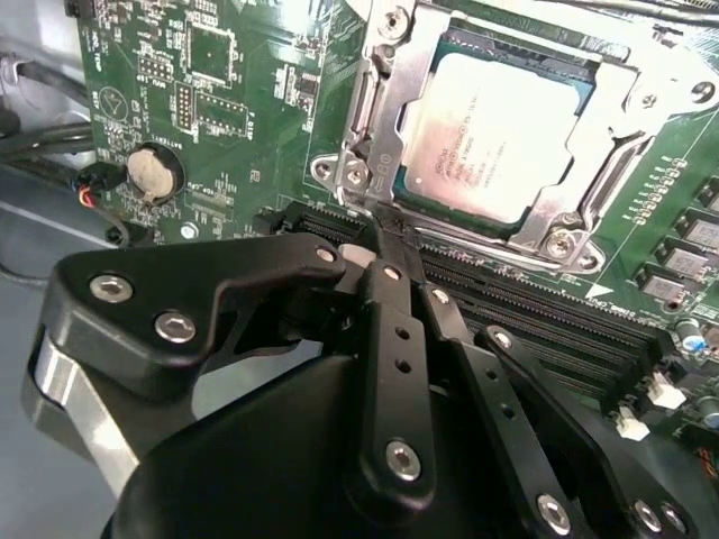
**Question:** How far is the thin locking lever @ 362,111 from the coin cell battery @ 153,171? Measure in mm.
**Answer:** 87 mm

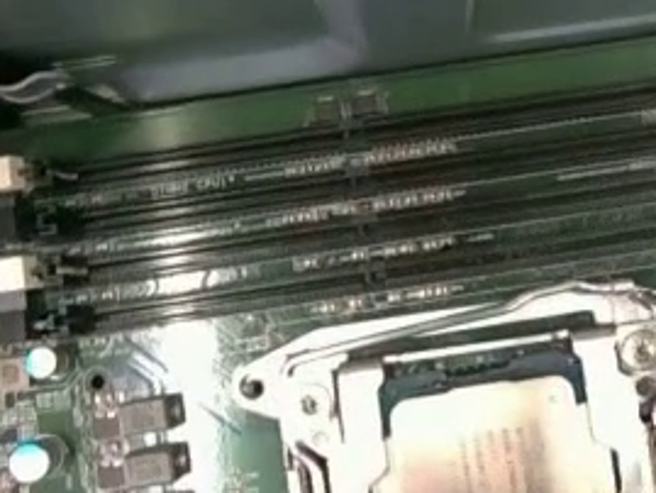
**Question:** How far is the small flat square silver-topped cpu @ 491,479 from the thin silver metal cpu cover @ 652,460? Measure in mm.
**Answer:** 33 mm

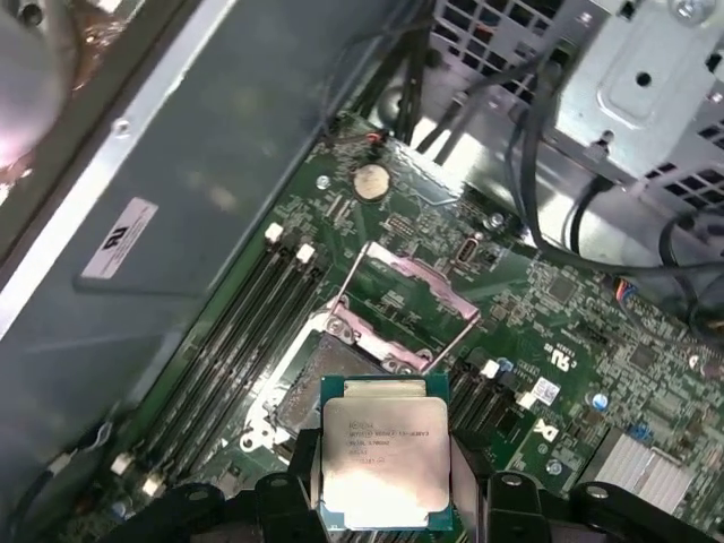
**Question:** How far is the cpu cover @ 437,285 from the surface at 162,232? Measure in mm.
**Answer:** 147 mm

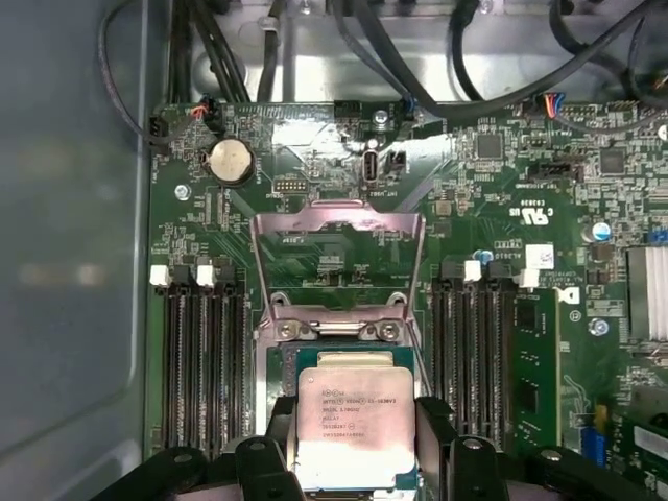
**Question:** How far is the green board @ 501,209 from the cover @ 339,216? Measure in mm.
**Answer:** 76 mm

